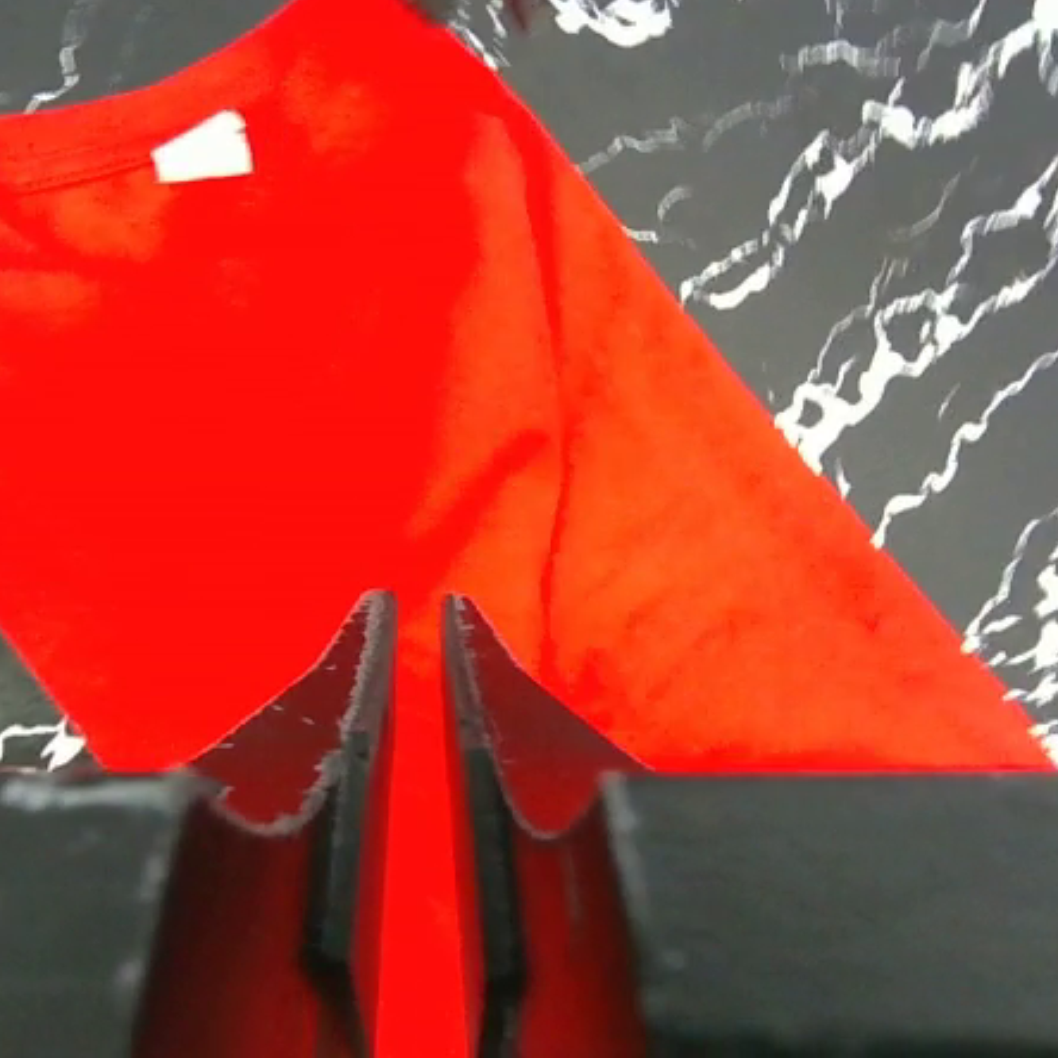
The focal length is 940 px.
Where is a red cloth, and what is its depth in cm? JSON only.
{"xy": [182, 415], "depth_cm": 25.6}
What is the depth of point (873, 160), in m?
0.332
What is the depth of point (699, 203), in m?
0.315
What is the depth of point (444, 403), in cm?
26.9
